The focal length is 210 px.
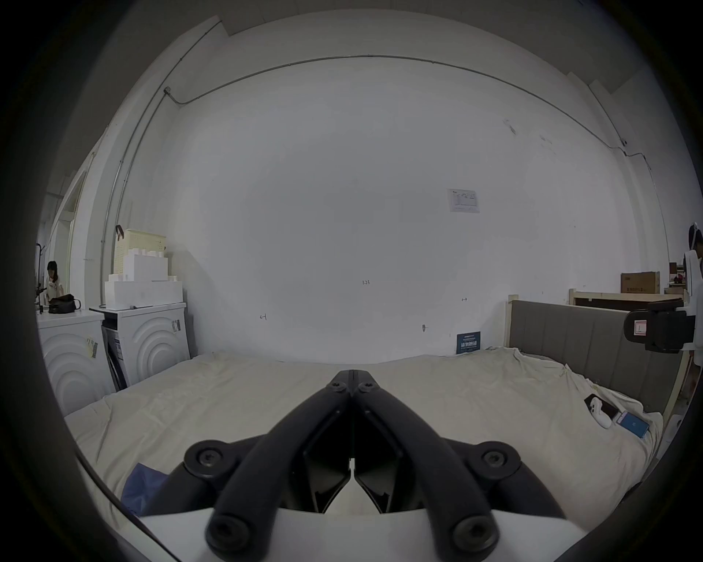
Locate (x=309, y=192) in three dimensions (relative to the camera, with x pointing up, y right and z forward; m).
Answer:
(0.567, -0.267, 1.220)

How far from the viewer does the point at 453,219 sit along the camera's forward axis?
46.39 inches

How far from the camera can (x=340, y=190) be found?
121.3cm

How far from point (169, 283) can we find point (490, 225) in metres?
2.19

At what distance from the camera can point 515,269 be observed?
1150mm

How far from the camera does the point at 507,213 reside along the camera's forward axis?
1154mm

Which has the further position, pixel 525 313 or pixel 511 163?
pixel 511 163

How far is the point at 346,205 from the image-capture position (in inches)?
47.63

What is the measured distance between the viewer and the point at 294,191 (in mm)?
1224

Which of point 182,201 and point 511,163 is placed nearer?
point 511,163

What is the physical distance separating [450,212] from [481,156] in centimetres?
59.6

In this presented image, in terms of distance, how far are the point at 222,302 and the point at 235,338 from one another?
0.26 m

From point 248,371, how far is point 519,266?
5.980 feet

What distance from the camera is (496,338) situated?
3.771 ft

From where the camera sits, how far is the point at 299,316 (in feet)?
3.97

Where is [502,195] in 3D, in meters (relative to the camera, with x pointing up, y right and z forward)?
(0.620, 1.078, 1.155)

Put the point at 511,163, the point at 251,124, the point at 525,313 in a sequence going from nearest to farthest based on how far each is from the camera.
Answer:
the point at 525,313 → the point at 511,163 → the point at 251,124

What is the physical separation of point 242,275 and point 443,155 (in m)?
1.59

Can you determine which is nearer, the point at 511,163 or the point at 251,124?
the point at 511,163

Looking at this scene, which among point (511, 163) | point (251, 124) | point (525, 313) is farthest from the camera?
point (251, 124)

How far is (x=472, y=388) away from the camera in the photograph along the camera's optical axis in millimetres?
685

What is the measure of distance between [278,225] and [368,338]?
89.1 centimetres

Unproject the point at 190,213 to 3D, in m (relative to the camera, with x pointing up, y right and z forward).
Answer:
(0.538, -1.280, 1.264)
